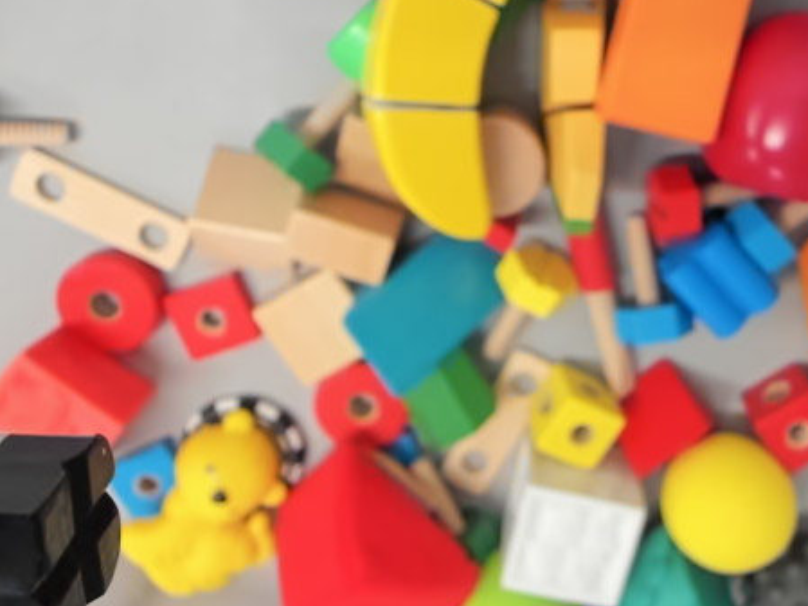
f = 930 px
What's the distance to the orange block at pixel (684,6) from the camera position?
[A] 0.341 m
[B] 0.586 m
[A]
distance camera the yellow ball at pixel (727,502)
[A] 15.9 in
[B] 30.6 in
[A]
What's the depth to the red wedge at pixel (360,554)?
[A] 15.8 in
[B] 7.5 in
[A]
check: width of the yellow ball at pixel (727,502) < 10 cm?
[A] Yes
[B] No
[A]
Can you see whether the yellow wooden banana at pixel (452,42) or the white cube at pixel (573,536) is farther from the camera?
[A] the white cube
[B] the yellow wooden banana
[A]
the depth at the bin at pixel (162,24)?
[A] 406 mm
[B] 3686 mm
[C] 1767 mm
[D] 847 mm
[A]
